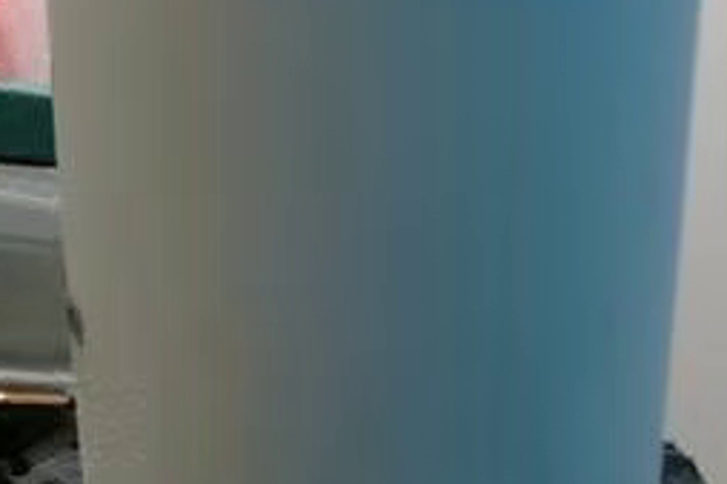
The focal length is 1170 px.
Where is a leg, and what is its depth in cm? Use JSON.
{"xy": [367, 302], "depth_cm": 5.3}
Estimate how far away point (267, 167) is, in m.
0.05
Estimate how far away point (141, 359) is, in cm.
5.9
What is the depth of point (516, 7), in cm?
5.3
